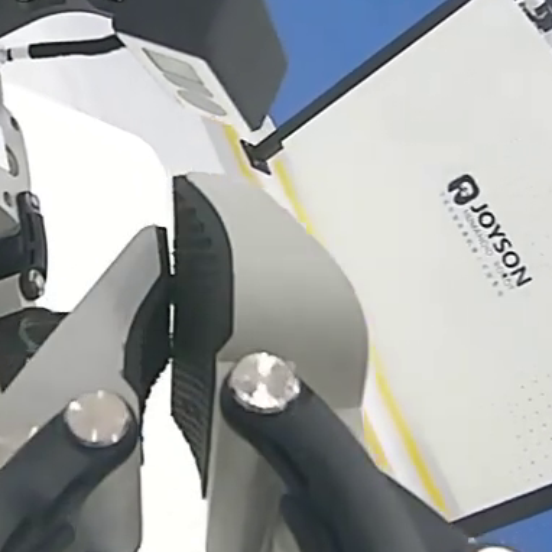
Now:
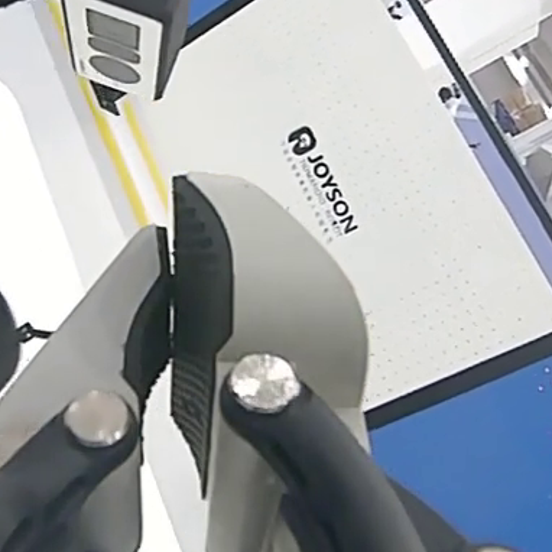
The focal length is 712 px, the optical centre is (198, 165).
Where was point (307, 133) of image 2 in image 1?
[468, 182]
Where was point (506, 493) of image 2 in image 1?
out of view
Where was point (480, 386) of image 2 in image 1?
out of view
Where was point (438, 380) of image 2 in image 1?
out of view
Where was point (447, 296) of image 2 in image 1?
out of view
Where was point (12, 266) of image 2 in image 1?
hidden
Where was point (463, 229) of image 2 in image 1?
out of view
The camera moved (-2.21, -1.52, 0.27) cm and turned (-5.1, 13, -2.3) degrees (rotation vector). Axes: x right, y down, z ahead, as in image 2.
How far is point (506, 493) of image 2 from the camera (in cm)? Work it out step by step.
Match in image 1: out of view, so can't triangulate
Estimated depth ≈ 164.1 cm
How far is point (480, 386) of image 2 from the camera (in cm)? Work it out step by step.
Match in image 1: out of view, so can't triangulate
Estimated depth ≈ 162.7 cm
